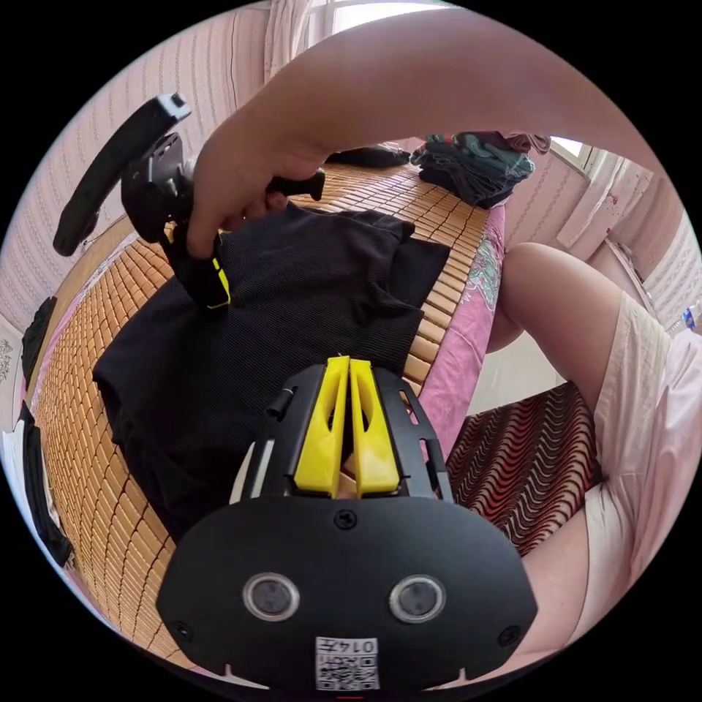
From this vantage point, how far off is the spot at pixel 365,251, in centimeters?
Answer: 24.4 centimeters
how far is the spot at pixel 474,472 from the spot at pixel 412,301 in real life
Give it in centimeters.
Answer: 41.8 centimeters
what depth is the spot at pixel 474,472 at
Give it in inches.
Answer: 15.2 inches
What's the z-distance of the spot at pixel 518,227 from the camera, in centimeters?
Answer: 104.1 centimeters
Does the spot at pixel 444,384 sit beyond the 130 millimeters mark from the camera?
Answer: yes
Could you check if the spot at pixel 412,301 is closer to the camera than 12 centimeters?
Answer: no
